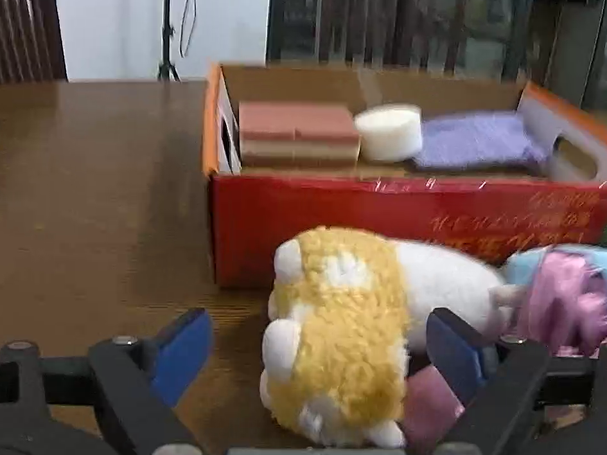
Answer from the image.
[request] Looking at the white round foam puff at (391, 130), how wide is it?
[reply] Approximately 5.3 cm.
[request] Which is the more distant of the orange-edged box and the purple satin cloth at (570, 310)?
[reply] The orange-edged box.
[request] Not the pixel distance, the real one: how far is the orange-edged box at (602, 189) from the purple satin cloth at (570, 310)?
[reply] Approximately 13.0 cm.
